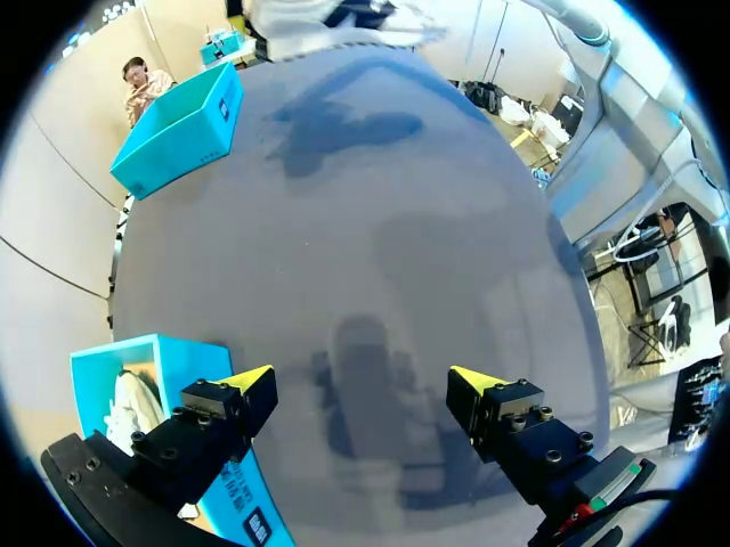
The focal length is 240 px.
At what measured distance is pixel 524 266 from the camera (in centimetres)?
33.6

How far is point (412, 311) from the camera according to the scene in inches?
12.38

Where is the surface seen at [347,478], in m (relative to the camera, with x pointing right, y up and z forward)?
(-0.021, -0.265, 0.241)

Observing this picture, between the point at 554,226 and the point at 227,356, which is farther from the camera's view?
the point at 554,226

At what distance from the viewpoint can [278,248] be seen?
13.57 inches

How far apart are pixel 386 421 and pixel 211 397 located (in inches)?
10.27

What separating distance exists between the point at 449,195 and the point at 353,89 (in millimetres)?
426

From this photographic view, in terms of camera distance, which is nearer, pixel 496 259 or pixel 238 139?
pixel 496 259

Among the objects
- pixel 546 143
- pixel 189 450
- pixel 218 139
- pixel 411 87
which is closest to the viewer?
pixel 189 450

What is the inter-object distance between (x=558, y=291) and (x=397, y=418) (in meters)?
0.341

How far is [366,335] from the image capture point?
30.5cm

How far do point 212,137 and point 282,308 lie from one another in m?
0.390

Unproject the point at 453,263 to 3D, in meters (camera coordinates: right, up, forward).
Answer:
(0.132, 0.023, 0.336)

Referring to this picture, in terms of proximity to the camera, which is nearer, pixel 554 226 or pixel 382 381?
pixel 382 381

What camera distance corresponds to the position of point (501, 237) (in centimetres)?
35.2

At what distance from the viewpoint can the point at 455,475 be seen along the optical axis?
0.237 meters

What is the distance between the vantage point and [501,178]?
1.300 ft

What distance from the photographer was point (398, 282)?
0.328m

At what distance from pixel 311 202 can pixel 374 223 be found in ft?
0.359

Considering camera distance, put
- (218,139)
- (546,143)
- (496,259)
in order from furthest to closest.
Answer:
(546,143), (218,139), (496,259)

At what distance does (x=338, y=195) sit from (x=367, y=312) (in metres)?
0.196

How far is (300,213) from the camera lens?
14.36 inches

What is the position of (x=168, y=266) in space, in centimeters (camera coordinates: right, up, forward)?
(-36.0, 2.4, 33.9)
